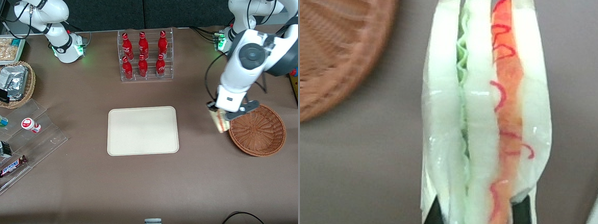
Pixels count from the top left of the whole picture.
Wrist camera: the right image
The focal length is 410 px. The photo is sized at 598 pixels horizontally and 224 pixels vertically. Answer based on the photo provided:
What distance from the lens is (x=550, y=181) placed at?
17.36 inches

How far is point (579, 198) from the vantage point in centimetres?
43.9

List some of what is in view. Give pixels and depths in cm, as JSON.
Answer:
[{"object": "sandwich", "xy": [485, 143], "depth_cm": 14.6}]

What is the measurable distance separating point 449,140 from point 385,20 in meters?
0.252

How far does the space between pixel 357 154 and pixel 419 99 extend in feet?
0.315

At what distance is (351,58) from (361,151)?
0.114 meters

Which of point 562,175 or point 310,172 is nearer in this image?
point 562,175

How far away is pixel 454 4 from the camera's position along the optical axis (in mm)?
187

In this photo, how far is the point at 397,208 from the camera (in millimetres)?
483

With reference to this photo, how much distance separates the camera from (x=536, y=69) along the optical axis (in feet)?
0.514

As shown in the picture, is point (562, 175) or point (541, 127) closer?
point (541, 127)

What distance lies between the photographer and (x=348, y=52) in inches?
16.84

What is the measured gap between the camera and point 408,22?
42.9 cm

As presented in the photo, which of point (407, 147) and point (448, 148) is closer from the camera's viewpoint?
point (448, 148)

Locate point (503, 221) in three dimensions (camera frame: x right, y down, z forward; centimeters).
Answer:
(1.9, 3.7, 13.8)

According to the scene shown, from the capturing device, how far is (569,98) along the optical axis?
417 millimetres

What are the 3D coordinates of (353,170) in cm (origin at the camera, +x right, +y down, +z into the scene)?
(-10.4, 6.4, 48.2)

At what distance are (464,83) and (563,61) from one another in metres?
0.278
